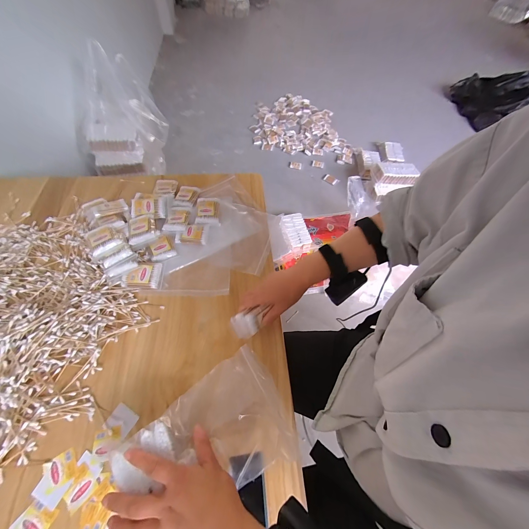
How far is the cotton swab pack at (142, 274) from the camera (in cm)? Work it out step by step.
Endpoints: (122, 277), (161, 278)
Actual span ≈ 8.4 cm
Span in pixels = √((161 − 122)² + (278 − 277)²) = 39 px
Focal length ≈ 220 px
Depth = focal length × actual span / span in pixels = 220 × 8.4 / 39 = 47.4 cm
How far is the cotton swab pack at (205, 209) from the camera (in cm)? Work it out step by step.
Endpoints: (207, 197), (207, 224)
Actual span ≈ 6.7 cm
Span in pixels = 224 − 197 = 27 px
Depth = focal length × actual span / span in pixels = 220 × 6.7 / 27 = 54.6 cm
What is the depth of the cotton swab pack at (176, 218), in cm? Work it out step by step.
Endpoints: (162, 230), (190, 211)
Actual span ≈ 8.3 cm
Span in pixels = √((190 − 162)² + (230 − 211)²) = 34 px
Depth = focal length × actual span / span in pixels = 220 × 8.3 / 34 = 53.7 cm
